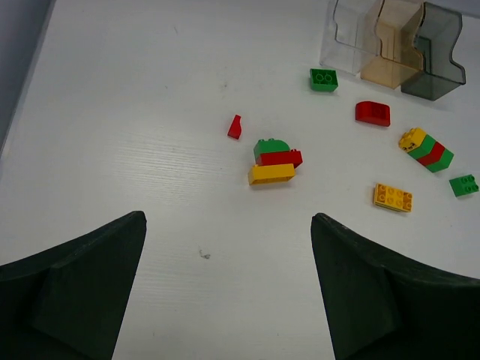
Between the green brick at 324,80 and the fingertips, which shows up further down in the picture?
In the picture, the fingertips appear further down.

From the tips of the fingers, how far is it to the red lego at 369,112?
About 43.8 cm straight-line.

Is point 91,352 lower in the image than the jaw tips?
Yes.

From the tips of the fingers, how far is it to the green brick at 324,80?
About 42.7 cm straight-line.

